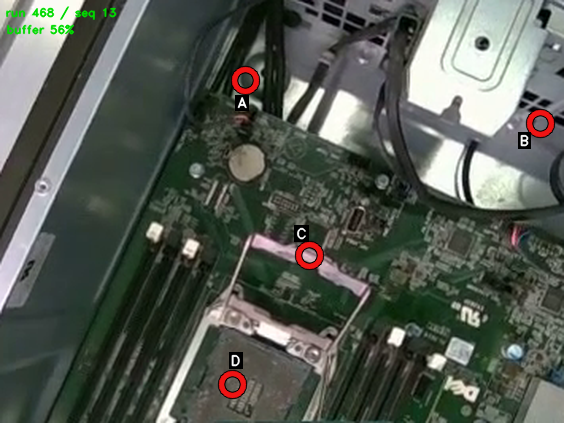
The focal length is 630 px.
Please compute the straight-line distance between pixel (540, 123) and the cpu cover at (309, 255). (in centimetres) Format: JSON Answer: {"estimate_cm": 15.3}
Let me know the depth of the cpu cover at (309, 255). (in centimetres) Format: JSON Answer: {"estimate_cm": 33.8}
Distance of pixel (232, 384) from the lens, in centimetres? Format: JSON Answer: {"estimate_cm": 32.8}
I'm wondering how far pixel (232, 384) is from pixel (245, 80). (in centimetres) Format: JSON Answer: {"estimate_cm": 17.1}
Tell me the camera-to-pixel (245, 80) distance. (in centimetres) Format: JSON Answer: {"estimate_cm": 36.7}
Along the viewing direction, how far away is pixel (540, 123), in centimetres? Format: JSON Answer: {"estimate_cm": 36.2}
